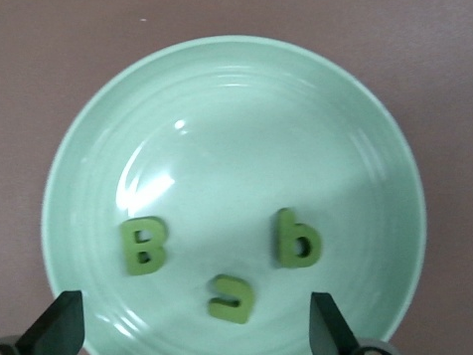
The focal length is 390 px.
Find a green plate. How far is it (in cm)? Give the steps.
Location: (219, 133)
Endpoints: (43, 219), (424, 219)
Apparent size = 424 - 43 = 381 px
True size ≈ 19.7 cm
Distance from the camera = focal length * true size / apparent size = 390 * 19.7 / 381 = 20.2 cm
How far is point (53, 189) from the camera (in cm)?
19.7
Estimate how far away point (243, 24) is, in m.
0.225
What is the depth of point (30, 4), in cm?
22.3
